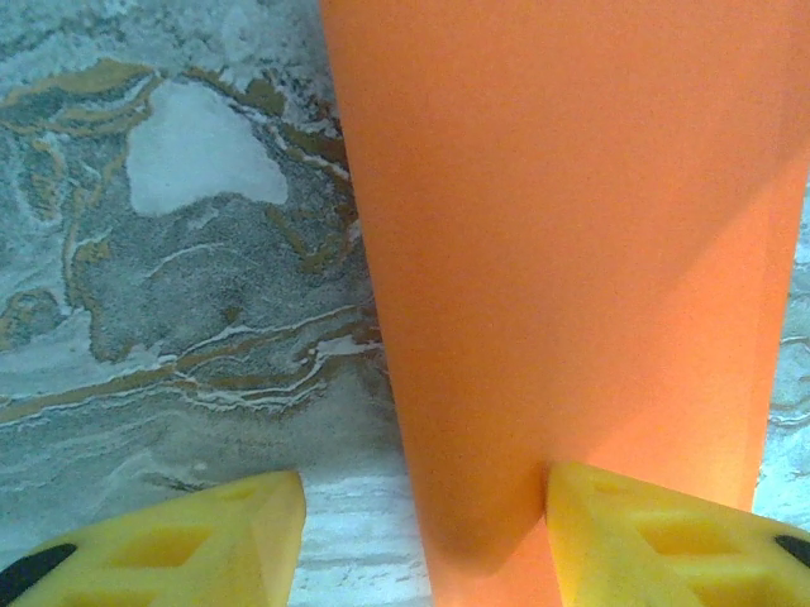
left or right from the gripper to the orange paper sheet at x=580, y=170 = right
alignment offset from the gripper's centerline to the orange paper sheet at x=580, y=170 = right: 27 mm / up: 56 mm
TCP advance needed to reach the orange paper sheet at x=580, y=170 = 17 mm
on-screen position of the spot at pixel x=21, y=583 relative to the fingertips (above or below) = below
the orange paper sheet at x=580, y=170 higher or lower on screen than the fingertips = higher
